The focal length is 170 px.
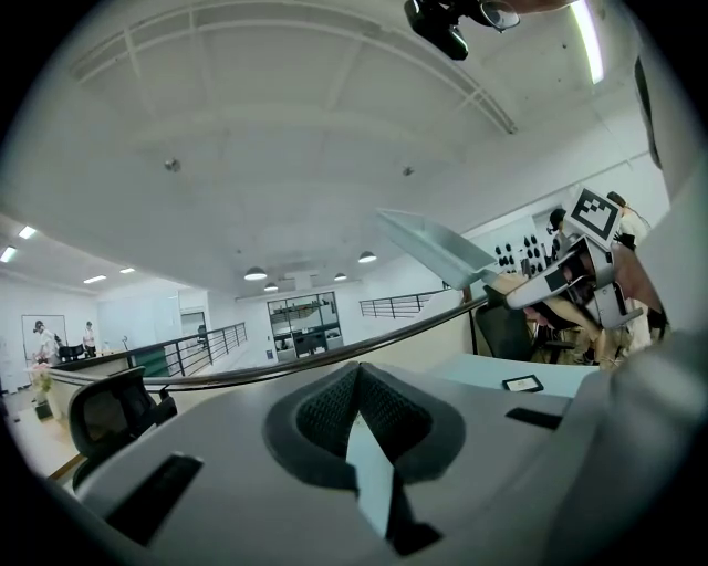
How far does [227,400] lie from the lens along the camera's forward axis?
0.48 meters

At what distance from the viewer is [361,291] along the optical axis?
759.8cm

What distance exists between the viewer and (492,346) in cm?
89.9

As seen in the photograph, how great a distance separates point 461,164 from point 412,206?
1639mm

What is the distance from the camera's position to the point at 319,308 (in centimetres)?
704.5

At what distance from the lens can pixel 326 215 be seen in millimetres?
3804

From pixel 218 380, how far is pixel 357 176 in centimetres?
343.7

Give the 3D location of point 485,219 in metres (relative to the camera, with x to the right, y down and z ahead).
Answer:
(2.537, -1.202, 2.682)

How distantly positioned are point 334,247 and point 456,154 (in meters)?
4.22

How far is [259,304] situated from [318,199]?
4.93m

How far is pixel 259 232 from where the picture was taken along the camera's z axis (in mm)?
3718

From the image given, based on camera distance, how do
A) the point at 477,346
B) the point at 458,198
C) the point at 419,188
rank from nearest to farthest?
1. the point at 477,346
2. the point at 458,198
3. the point at 419,188

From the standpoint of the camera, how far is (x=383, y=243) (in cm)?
571.8

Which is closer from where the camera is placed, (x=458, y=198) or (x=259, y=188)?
(x=259, y=188)

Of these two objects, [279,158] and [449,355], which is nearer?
[449,355]

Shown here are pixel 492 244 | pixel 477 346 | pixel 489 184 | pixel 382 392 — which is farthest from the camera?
pixel 492 244

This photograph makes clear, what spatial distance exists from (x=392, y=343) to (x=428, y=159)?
11.298ft

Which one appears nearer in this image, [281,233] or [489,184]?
[489,184]

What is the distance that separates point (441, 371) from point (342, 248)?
521.8cm

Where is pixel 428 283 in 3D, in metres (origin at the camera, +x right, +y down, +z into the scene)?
(2.178, 0.092, 4.737)

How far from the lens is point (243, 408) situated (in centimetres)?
50.2

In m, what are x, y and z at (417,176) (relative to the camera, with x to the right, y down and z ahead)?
(1.304, -2.205, 3.064)

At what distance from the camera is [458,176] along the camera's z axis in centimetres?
285.6
